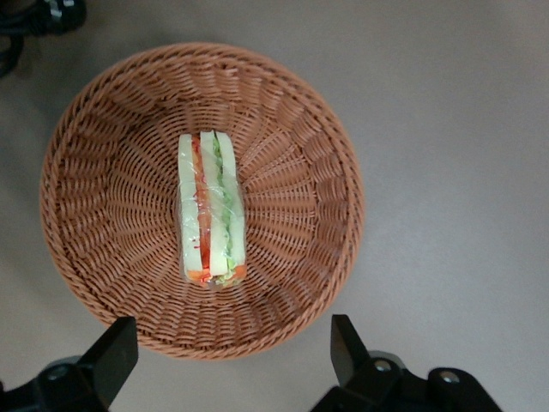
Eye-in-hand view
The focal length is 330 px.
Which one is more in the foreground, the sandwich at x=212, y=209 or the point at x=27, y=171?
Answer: sandwich at x=212, y=209
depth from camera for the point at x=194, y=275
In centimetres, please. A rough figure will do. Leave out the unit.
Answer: 30
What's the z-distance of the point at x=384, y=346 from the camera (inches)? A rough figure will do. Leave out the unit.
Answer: 15
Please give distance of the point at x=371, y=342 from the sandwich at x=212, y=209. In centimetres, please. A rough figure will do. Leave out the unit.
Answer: 24
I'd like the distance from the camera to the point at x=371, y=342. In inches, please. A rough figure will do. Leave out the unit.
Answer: 15
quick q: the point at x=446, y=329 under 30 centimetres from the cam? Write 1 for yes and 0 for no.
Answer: 0
